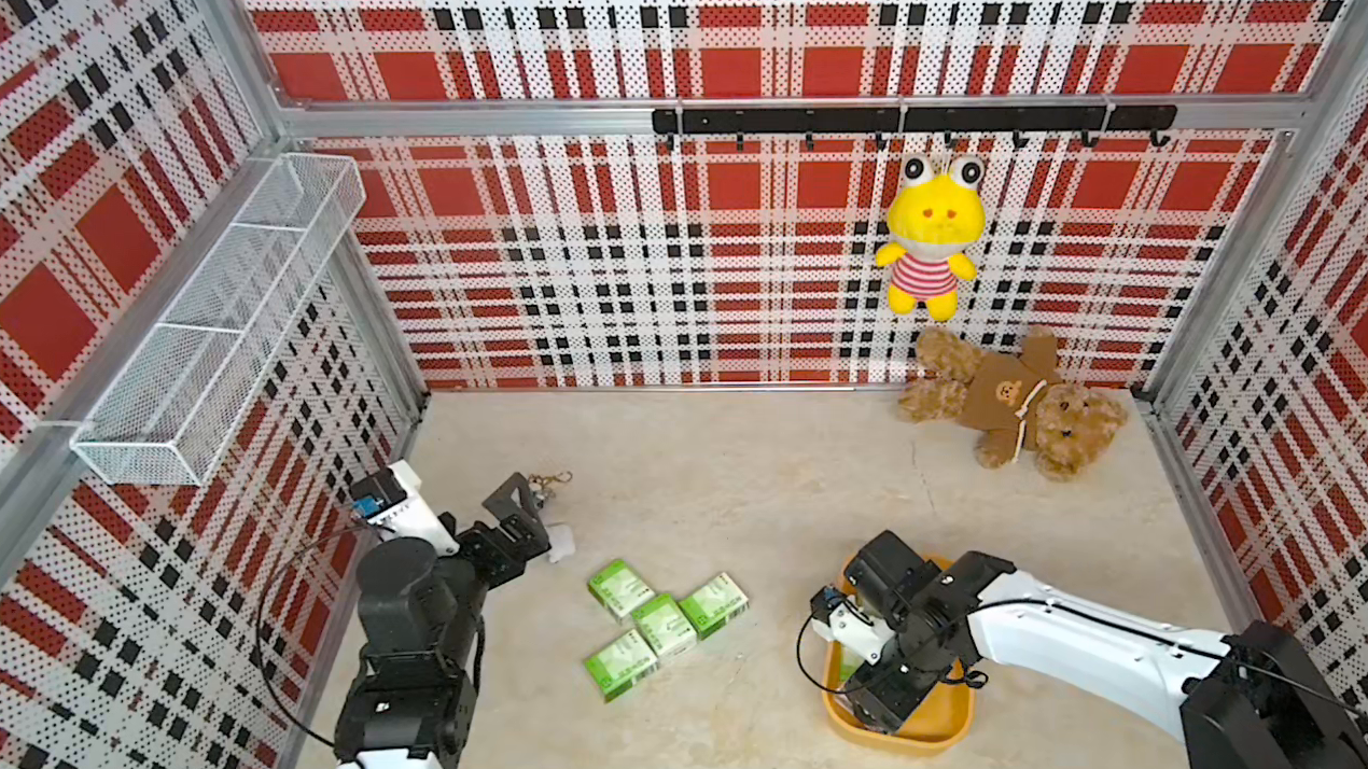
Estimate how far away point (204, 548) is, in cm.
81.1
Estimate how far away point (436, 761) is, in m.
0.546
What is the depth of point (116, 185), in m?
0.704
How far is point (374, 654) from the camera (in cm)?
57.0
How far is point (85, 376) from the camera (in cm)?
65.6
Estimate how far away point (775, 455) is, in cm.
116.2
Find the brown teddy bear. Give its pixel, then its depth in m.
(1019, 405), 1.112 m
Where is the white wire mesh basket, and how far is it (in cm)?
(167, 417), 69.7 cm
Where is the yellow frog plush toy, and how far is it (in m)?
(926, 262), 0.999 m
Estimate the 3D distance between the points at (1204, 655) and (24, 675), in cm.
85.7
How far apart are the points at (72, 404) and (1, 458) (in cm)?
6.2
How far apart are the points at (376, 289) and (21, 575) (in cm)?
61.5
